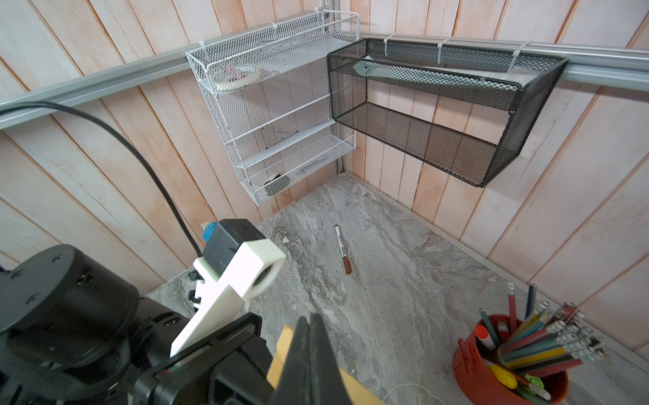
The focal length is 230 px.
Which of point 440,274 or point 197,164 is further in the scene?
point 197,164

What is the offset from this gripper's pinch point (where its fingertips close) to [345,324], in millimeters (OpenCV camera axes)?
(69, 187, 368)

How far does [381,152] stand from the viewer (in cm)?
67.7

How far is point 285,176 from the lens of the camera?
589 millimetres

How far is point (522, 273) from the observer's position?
1.605ft

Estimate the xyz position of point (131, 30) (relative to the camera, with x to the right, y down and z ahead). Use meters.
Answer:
(-0.306, -0.271, 0.386)

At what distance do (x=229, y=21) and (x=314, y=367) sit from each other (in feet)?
1.884

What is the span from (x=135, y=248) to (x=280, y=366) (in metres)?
0.578

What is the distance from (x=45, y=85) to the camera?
14.07 inches

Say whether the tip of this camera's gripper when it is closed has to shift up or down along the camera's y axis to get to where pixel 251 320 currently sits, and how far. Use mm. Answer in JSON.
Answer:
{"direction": "down", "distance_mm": 48}

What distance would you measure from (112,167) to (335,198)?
1.815 feet

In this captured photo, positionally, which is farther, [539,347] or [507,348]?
[507,348]

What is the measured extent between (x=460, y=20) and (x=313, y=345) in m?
0.511

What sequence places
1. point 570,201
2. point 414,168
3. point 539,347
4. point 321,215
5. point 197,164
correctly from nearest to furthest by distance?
point 539,347
point 570,201
point 197,164
point 414,168
point 321,215

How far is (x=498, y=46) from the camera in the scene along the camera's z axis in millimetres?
322

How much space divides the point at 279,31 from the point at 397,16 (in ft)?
0.795

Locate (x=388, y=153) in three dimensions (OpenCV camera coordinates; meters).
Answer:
(0.223, -0.126, 0.658)

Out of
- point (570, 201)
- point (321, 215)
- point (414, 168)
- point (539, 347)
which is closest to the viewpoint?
point (539, 347)

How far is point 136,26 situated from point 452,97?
20.40 inches

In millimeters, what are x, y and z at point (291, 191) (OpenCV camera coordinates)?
(-64, -25, 744)

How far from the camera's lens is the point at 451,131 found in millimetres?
423

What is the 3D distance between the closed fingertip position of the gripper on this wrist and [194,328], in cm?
9.1

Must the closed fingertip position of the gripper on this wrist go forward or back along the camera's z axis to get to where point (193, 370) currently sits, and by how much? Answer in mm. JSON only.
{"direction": "forward", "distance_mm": 36}

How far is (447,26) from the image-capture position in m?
0.398

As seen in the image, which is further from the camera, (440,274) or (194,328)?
(440,274)

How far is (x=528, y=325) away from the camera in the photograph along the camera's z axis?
0.289m

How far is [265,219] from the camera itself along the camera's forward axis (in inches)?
28.71
